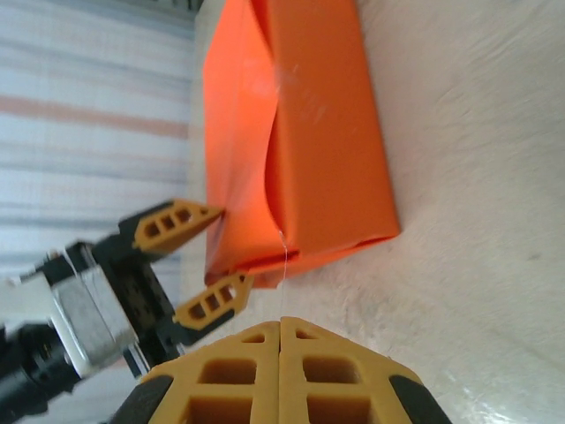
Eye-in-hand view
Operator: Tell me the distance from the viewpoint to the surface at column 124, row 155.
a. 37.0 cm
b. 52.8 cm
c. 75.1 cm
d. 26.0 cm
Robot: c.
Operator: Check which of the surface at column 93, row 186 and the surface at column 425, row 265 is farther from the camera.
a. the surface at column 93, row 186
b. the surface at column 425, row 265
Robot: a.
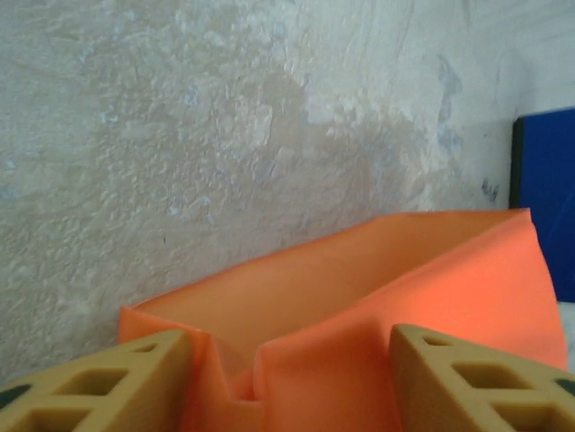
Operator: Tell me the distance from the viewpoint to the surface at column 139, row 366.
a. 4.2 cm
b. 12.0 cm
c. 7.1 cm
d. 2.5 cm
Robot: c.
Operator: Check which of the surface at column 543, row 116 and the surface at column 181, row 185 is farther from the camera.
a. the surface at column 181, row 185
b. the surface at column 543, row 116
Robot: b.
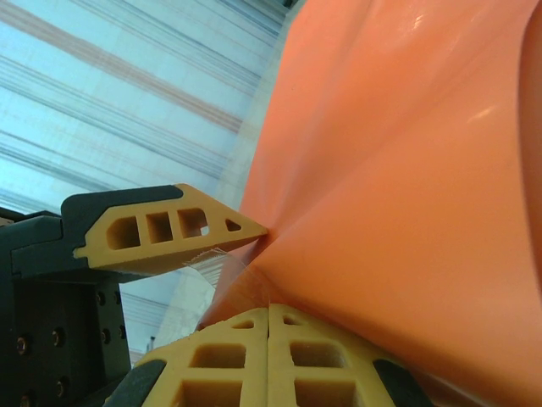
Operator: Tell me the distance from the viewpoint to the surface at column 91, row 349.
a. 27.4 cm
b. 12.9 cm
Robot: b.
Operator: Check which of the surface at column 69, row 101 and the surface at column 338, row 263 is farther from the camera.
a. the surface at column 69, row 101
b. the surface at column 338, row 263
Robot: a.
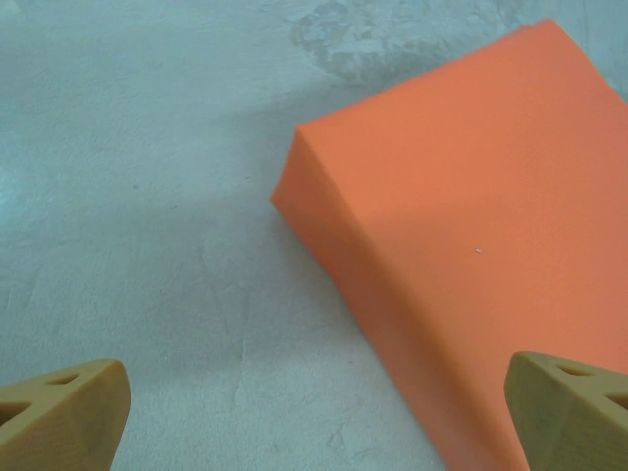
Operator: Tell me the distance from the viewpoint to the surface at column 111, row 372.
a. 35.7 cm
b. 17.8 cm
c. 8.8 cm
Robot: c.
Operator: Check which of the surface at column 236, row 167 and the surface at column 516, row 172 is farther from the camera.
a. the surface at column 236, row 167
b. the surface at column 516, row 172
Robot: a.
